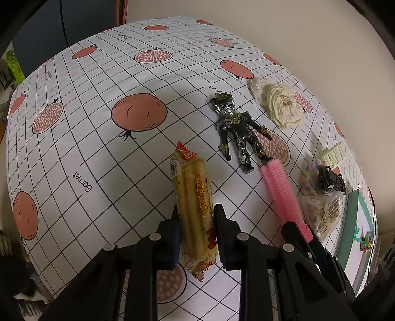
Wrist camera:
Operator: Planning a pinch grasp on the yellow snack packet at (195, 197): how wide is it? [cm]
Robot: Roughly 2.4cm.
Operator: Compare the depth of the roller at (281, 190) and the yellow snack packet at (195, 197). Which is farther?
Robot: The roller, by depth.
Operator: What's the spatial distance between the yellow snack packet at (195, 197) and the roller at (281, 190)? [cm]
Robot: Approximately 10.2cm.
